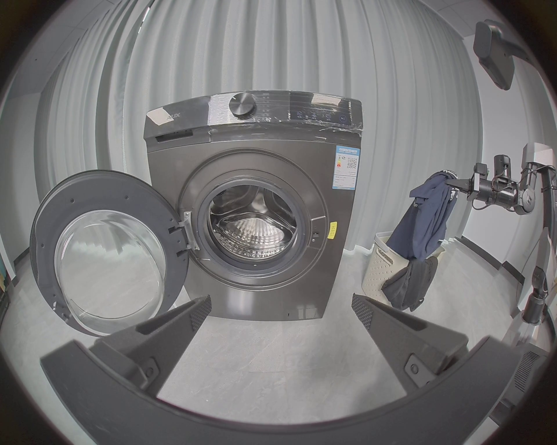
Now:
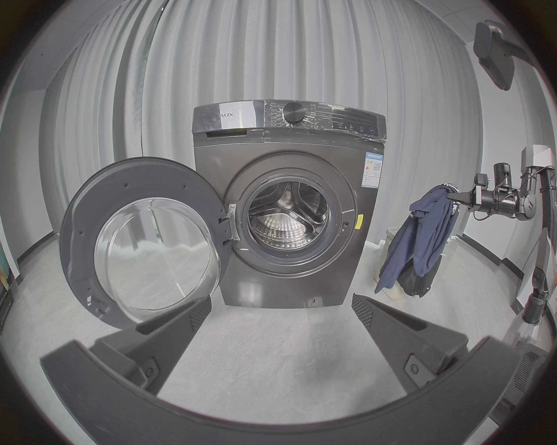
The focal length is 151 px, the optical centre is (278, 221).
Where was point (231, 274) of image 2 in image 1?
[195, 284]
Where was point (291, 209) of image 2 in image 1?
[266, 213]
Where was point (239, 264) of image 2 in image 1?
[202, 274]
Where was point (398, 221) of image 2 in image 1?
[391, 225]
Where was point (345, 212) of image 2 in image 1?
[315, 220]
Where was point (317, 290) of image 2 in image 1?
[290, 303]
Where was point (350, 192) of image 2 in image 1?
[318, 195]
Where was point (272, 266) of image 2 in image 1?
[237, 278]
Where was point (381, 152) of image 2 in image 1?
[357, 145]
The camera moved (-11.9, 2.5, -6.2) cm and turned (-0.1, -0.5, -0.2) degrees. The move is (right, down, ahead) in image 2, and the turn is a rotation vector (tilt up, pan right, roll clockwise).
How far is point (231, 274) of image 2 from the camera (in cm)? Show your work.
In image 1: (195, 284)
Lens distortion: too large to triangulate
Depth by eye ≈ 57.9 cm
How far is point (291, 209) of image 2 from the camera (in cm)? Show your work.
In image 1: (266, 213)
Lens distortion: small
With the camera's turn undone = (266, 213) rotated by (0.1, 0.5, 0.2) degrees = (267, 213)
Shift in x = 267 − 291 = -24 px
Pixels from centre = 267 − 278 = -11 px
Depth = (focal length × move right − pixels from centre × move ahead) ÷ shift = (151 × (-11.9) − (-11) × (-6.2)) ÷ (-24) = (-1796.9 − 68.2) ÷ (-24) = -1865.1 ÷ (-24) = 77.7 cm
